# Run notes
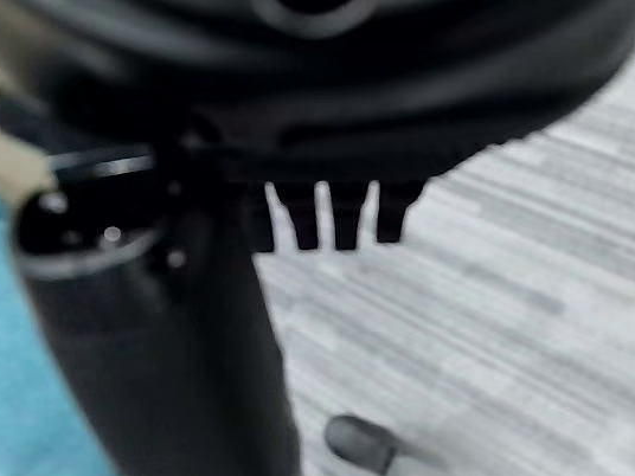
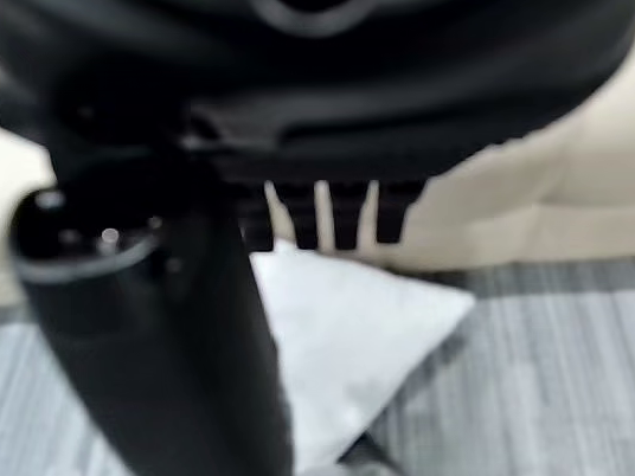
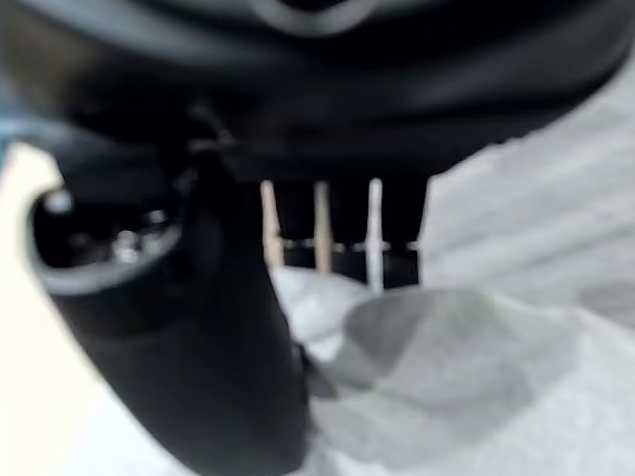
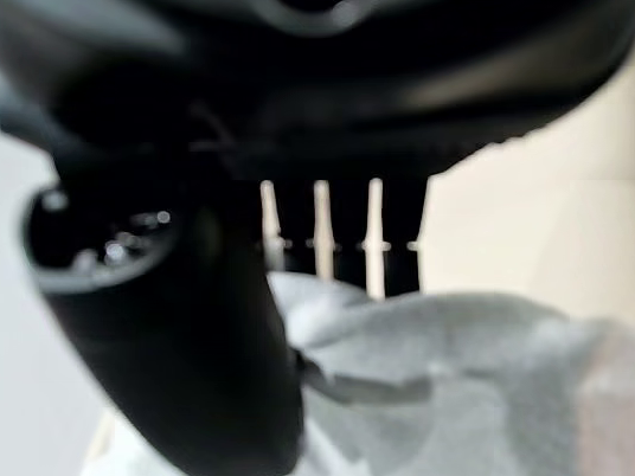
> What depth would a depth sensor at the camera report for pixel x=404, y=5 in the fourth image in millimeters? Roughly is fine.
40
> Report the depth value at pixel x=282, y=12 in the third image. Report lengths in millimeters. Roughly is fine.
44
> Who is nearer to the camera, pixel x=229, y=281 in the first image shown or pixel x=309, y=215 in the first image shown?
pixel x=229, y=281 in the first image shown
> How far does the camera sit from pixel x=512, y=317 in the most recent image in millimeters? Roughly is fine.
112
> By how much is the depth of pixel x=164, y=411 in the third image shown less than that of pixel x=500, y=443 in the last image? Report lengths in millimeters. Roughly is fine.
39
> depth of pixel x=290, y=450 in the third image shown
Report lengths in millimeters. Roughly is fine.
80
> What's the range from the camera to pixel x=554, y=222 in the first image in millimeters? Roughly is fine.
530
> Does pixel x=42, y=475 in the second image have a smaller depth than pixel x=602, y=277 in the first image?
no
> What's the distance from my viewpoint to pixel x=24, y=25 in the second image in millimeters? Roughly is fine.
44
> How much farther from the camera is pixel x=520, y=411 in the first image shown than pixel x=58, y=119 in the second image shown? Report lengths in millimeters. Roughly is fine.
425
